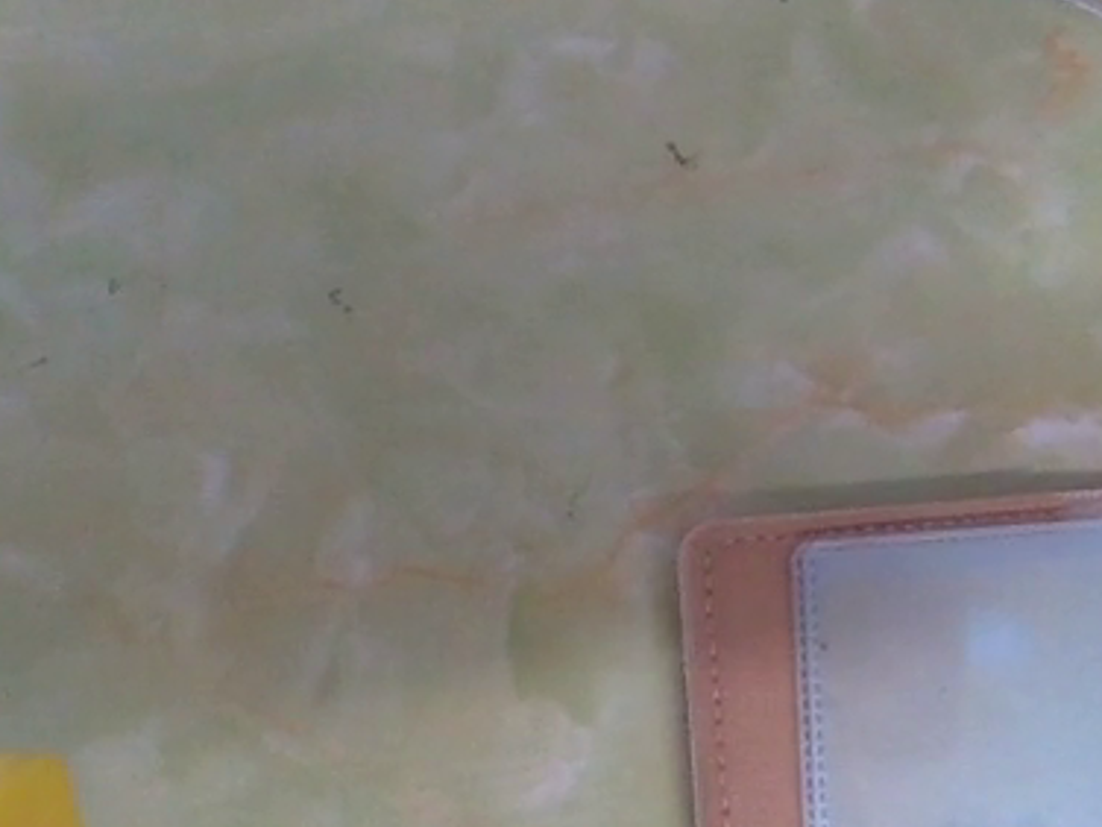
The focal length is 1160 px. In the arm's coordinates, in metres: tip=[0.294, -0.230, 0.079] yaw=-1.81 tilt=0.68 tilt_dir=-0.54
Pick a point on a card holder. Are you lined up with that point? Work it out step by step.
Card holder: at (977, 722)
Where the gripper would land if it went straight down: (542, 659)
Offset right in the picture ≈ 0.064 m
Offset up in the picture ≈ -0.009 m
Picture right, in the arm's axes = (cos(yaw), sin(yaw)) = (cos(-1.81), sin(-1.81)) = (-0.237, -0.972)
Picture up, in the arm's axes = (-sin(yaw), cos(yaw)) = (0.972, -0.237)
Move = offset right * picture right + offset up * picture up = 0.064 * (-0.237, -0.972) + (-0.009) * (0.972, -0.237) = (-0.024, -0.060) m
Target = tip + move = (0.294, -0.230) + (-0.024, -0.060) = (0.270, -0.290) m
Distance to move = sqrt((-0.024)^2 + (-0.060)^2) = 0.065 m
Lined up (within 0.02 m)? 0.065 >= 0.02, so no
